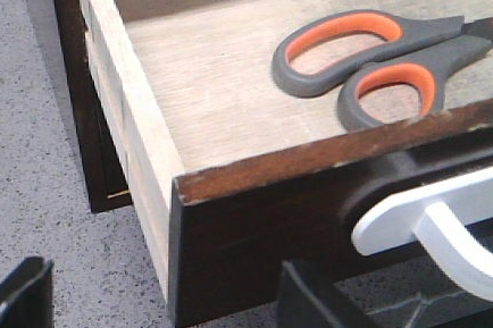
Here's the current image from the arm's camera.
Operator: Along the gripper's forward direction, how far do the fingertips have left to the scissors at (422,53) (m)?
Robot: 0.169 metres
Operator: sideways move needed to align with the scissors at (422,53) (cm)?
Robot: 12.5 centimetres to the right
